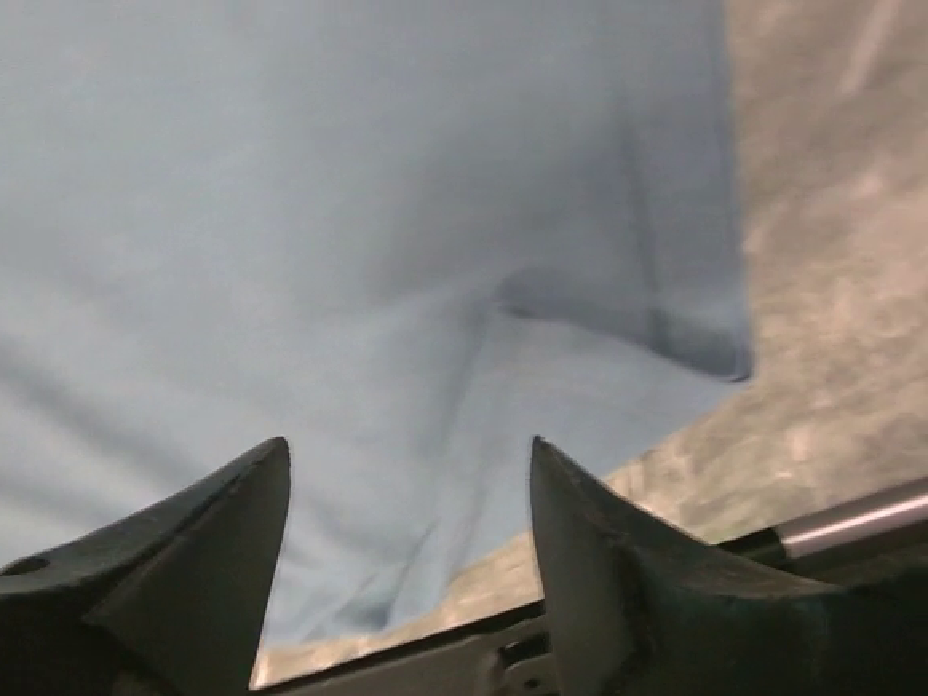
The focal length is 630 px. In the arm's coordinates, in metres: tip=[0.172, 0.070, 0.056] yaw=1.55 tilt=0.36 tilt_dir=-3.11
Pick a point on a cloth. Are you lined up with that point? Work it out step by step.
Cloth: at (408, 238)
Spot straight below the gripper: (418, 358)
Error right in the picture ≈ -0.003 m
Error up in the picture ≈ 0.037 m
Picture right, in the arm's axes = (cos(yaw), sin(yaw)) = (cos(1.55), sin(1.55)) = (0.021, 1.000)
Picture up, in the arm's axes = (-sin(yaw), cos(yaw)) = (-1.000, 0.021)
Move = error right × picture right + error up × picture up = -0.003 × (0.021, 1.000) + 0.037 × (-1.000, 0.021) = (-0.037, -0.002) m
Goal = tip + move = (0.172, 0.070) + (-0.037, -0.002) = (0.135, 0.068) m
Length of the move = √((-0.037)² + (-0.002)²) = 0.037 m
Lined up (within 0.02 m)? 0.037 ≥ 0.02, so no
